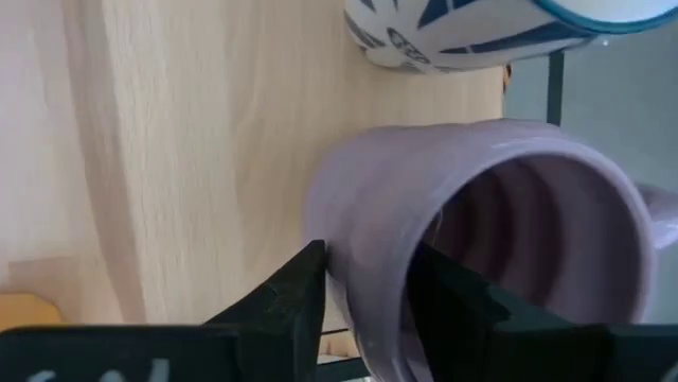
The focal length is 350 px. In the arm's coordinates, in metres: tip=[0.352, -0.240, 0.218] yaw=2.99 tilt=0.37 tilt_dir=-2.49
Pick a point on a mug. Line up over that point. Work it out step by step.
Mug: pixel (549, 216)
Spot straight below the gripper: (370, 250)
Error right in the picture ≈ 0.068 m
Error up in the picture ≈ 0.008 m
Picture right, in the arm's axes = (cos(yaw), sin(yaw)) = (cos(2.99), sin(2.99)) = (-0.989, 0.151)
Picture up, in the arm's axes = (-sin(yaw), cos(yaw)) = (-0.151, -0.989)
Move = error right × picture right + error up × picture up = 0.068 × (-0.989, 0.151) + 0.008 × (-0.151, -0.989) = (-0.068, 0.002) m
Goal = tip + move = (0.352, -0.240) + (-0.068, 0.002) = (0.284, -0.238) m
Distance to move = √((-0.068)² + 0.002²) = 0.068 m
Lined up to begin with (within 0.02 m)? 0.068 ≥ 0.02, so no
